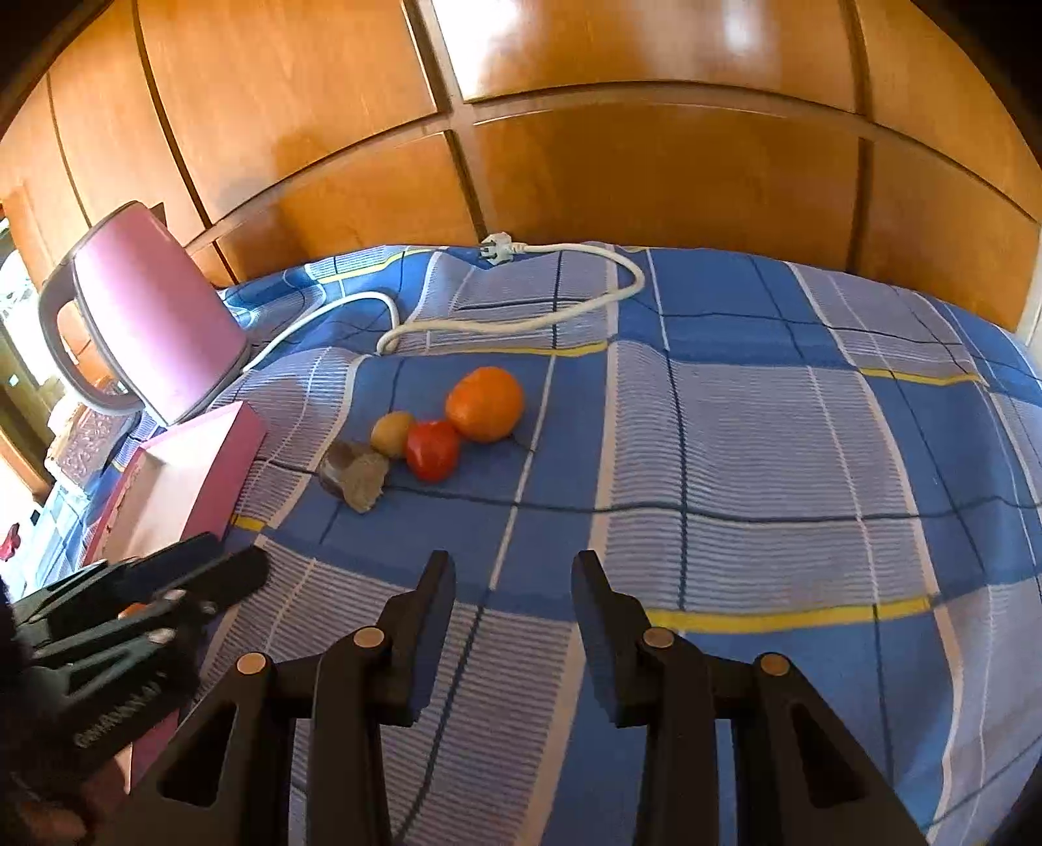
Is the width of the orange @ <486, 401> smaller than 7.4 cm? Yep
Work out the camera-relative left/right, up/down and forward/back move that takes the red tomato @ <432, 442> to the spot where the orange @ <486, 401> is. Right: 2.7 cm, up: 2.0 cm and forward: 0.1 cm
